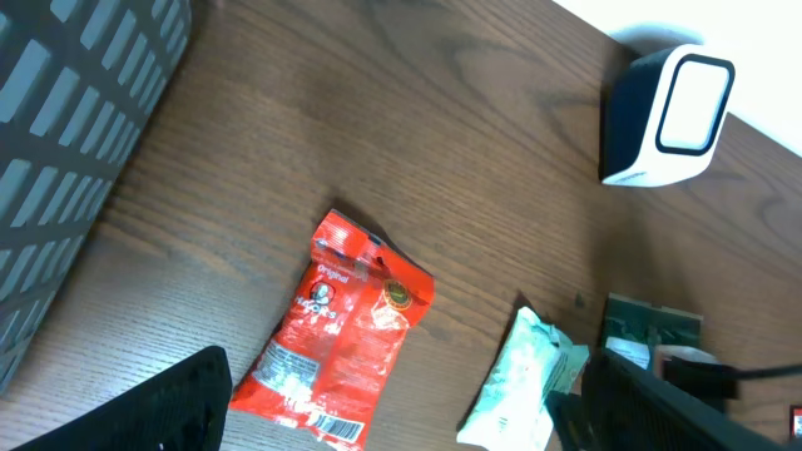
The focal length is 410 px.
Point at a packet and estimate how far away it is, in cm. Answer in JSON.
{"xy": [310, 387], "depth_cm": 29.6}
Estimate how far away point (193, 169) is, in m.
0.305
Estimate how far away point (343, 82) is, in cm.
34.1
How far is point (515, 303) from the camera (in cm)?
39.0
